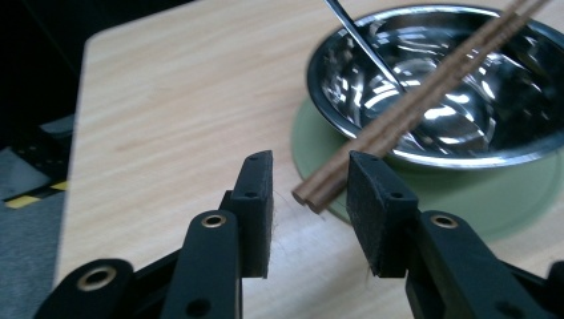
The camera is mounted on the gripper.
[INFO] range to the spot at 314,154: 18.6 cm
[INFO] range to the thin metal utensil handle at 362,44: 18.4 cm
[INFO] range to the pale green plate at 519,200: 14.8 cm
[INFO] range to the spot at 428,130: 16.9 cm
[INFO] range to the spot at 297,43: 28.1 cm
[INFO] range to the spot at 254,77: 25.6 cm
